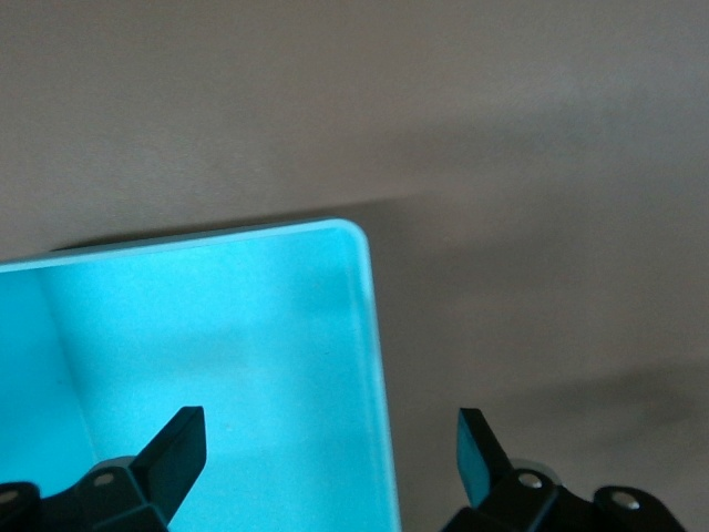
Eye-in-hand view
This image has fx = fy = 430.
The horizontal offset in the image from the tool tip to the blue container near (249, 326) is 7.0 cm left.
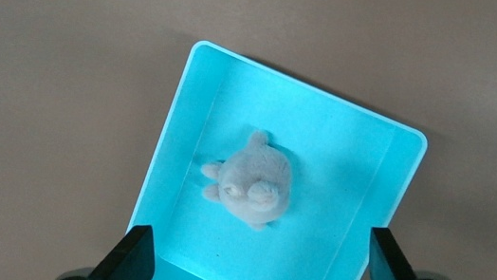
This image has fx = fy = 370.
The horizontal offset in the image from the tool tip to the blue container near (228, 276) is 6.6 cm left.
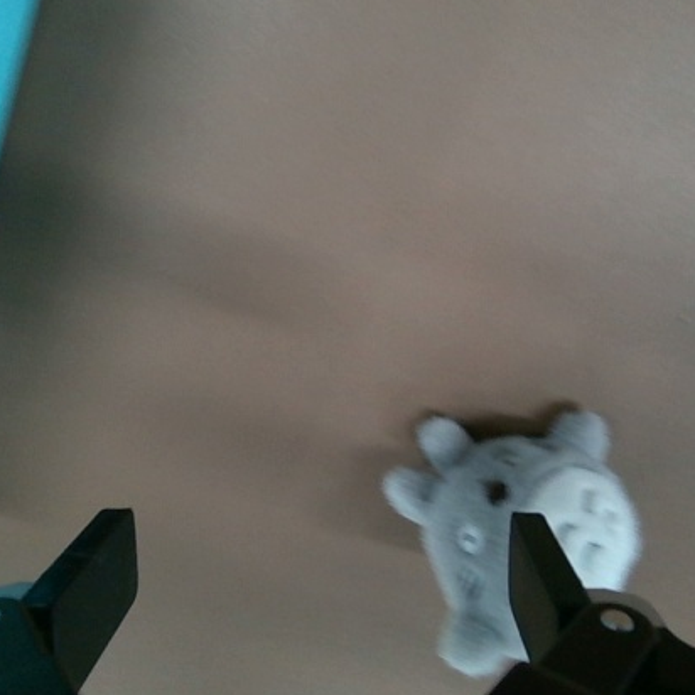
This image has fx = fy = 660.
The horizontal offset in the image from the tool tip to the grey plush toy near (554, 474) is 8.8 cm right.
